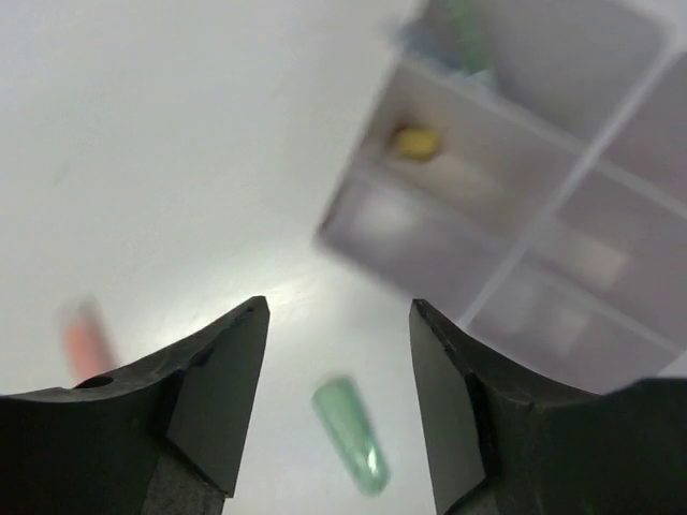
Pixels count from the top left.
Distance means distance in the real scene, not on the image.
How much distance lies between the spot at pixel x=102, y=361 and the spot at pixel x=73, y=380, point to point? approximately 1.4 inches
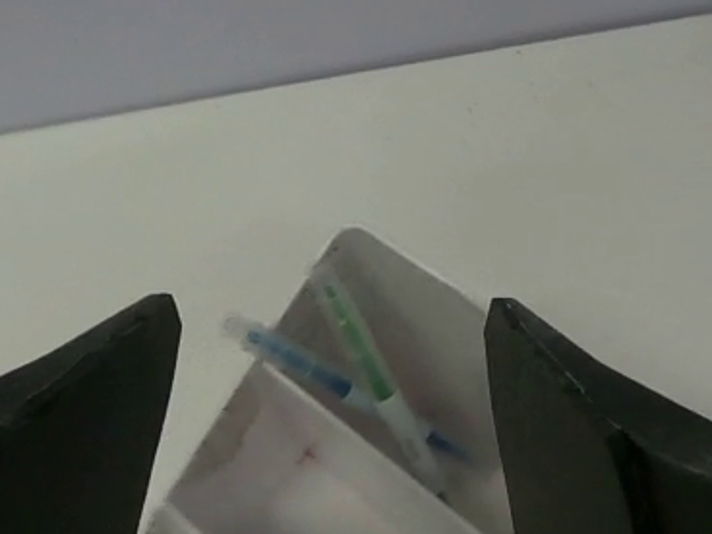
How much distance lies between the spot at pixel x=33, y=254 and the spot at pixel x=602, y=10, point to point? approximately 13.2 inches
